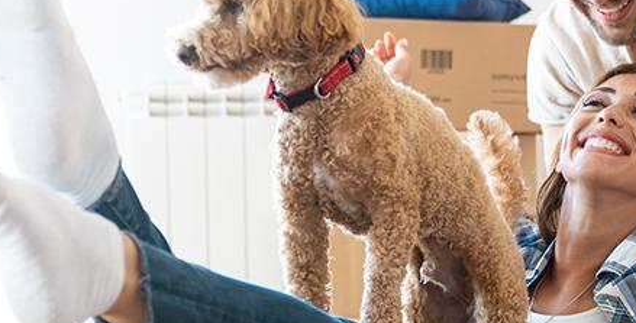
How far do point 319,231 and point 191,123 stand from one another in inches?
73.7

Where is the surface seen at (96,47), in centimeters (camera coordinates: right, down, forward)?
(-54, -28, 324)

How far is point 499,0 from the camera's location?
2.55m

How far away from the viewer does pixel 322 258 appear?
1362mm

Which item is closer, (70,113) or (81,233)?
(81,233)

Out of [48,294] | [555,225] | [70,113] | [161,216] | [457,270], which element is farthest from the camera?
[161,216]

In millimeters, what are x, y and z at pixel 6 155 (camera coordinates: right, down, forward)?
(-774, -12, 3295)

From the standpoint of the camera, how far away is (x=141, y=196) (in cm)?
314

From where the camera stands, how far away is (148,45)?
326cm

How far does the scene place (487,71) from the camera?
249 centimetres

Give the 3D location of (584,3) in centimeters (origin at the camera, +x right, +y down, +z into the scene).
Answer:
(37, -22, 176)

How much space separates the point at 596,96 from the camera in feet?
5.51

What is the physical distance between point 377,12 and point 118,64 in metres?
0.95

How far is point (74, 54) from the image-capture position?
121cm

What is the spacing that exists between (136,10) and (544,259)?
179 cm

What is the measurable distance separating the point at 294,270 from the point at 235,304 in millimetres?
286

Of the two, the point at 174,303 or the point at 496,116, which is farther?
the point at 496,116

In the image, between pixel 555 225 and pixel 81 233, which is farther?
pixel 555 225

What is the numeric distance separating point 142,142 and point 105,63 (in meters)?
0.23

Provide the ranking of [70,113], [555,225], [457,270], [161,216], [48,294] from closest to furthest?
[48,294]
[70,113]
[457,270]
[555,225]
[161,216]

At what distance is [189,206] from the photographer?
3200 mm

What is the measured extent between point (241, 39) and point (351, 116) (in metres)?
0.14

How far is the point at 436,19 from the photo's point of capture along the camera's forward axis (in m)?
2.51
